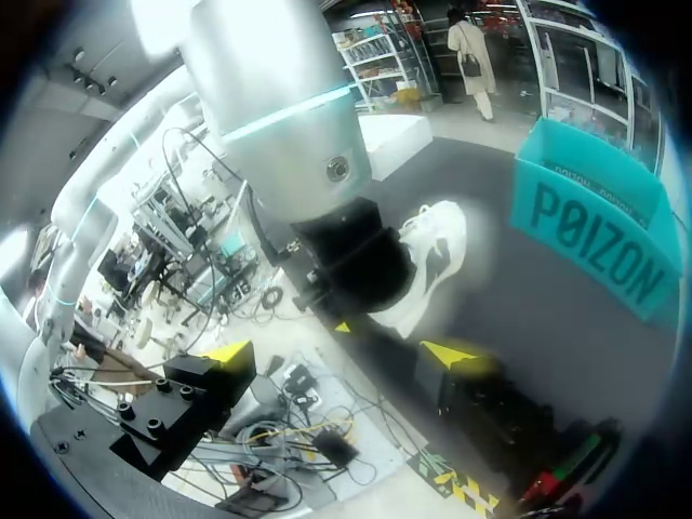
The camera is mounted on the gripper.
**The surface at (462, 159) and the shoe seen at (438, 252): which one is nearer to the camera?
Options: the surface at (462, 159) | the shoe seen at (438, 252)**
the shoe seen at (438, 252)

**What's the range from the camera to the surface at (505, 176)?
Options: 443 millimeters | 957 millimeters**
443 millimeters

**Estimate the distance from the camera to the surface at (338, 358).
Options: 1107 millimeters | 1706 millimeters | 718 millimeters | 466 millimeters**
1107 millimeters

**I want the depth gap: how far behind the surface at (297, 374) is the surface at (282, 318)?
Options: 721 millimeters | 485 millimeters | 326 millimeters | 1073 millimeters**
485 millimeters

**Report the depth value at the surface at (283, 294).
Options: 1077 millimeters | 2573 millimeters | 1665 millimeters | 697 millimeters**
1665 millimeters

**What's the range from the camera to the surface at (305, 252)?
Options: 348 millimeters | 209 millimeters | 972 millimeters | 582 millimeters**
582 millimeters

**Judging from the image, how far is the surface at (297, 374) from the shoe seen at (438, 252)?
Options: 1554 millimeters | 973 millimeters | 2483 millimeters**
973 millimeters

